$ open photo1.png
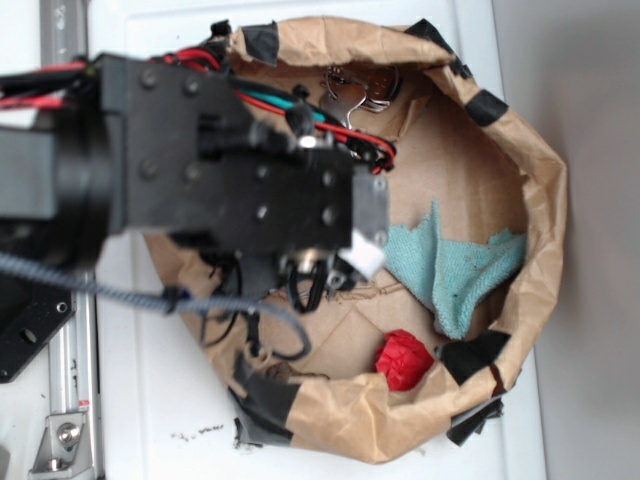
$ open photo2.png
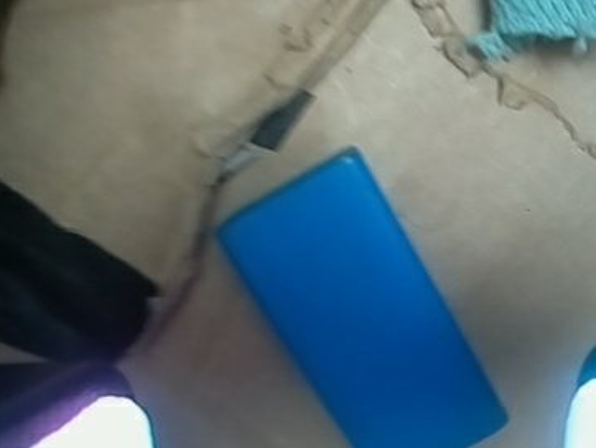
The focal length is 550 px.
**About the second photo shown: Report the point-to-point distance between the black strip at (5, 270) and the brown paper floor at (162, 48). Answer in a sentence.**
Taking depth into account, the black strip at (5, 270) and the brown paper floor at (162, 48) are 5.6 cm apart.

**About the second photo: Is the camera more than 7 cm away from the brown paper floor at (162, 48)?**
yes

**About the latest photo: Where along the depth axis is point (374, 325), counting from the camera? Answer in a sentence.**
Point (374, 325) sits 9.9 cm from the camera.

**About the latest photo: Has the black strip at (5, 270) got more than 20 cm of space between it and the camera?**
no

